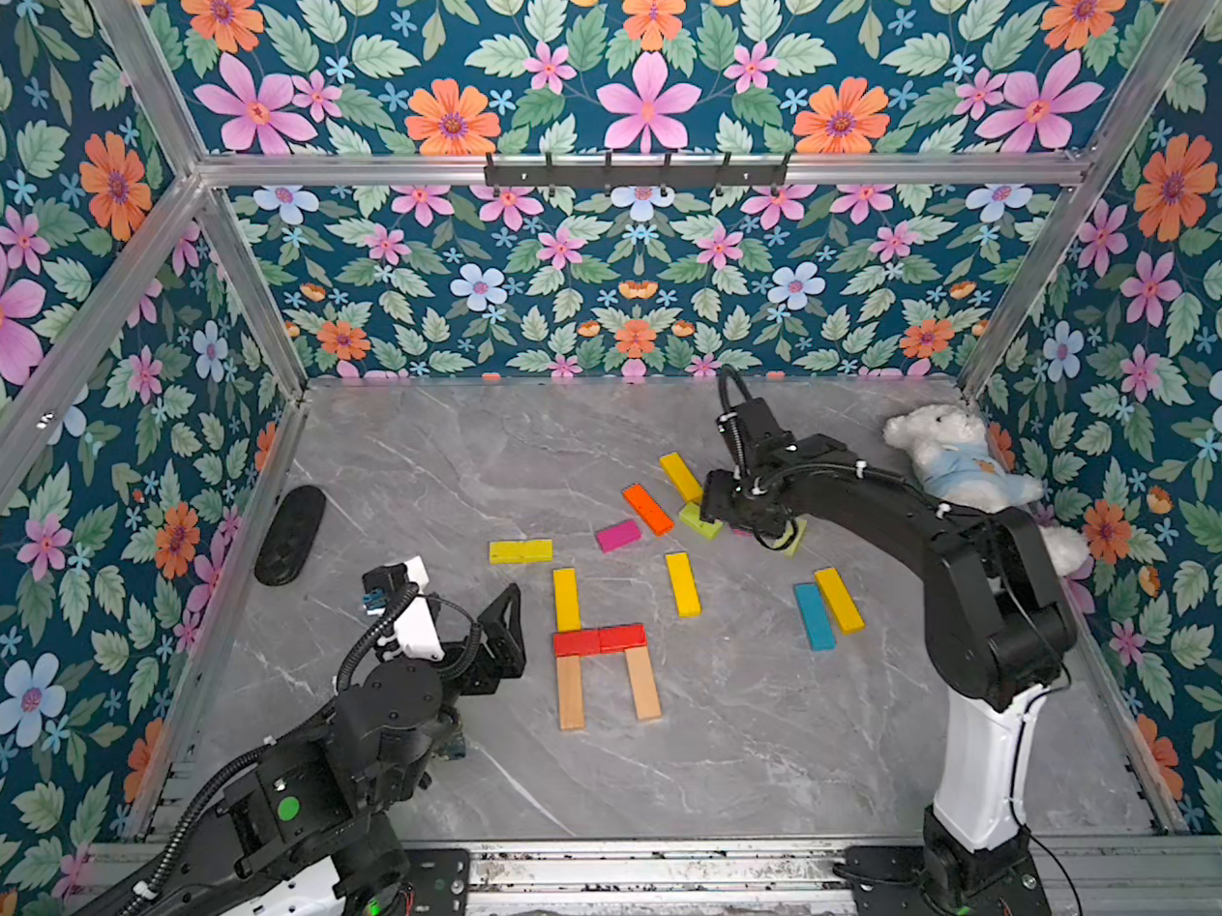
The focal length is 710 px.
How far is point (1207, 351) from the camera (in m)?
0.798
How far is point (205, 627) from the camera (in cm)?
99.8
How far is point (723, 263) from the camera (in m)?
1.092
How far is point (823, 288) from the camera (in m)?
1.123
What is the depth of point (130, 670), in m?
0.861
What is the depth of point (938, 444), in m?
1.005
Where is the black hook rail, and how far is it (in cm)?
(668, 174), 93.8 cm
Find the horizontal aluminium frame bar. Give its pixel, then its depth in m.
(208, 169), 0.951 m
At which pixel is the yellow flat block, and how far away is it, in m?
(540, 550), 1.010 m
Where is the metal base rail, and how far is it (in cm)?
(1123, 885), 76.5 cm
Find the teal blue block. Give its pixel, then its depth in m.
(820, 632), 0.940 m
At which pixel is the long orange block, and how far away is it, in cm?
(635, 494), 107.4 cm
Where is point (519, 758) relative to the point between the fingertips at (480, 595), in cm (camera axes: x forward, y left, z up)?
13.0, -2.4, -22.2
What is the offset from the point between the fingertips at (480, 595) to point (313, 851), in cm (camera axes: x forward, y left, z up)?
-20.6, 8.5, -14.1
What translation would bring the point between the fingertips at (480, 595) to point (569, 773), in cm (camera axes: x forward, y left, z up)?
11.7, -8.5, -23.4
